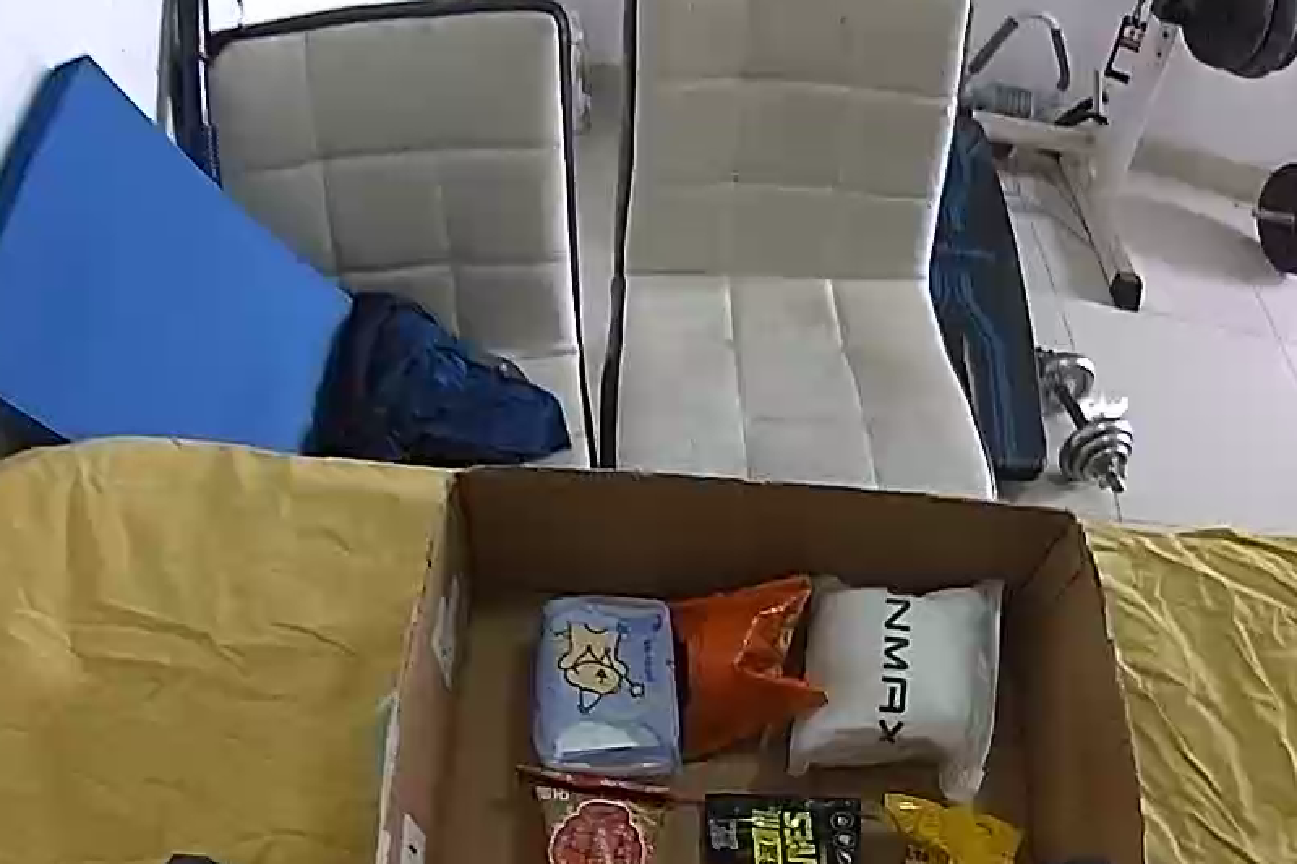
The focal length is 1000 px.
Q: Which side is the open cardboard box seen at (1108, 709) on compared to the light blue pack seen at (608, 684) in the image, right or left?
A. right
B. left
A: A
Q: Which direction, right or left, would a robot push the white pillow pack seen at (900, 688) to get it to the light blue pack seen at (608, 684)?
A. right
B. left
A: B
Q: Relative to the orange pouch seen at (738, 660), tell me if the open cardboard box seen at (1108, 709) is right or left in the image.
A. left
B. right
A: B
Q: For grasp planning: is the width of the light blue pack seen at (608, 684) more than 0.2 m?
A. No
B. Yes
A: A
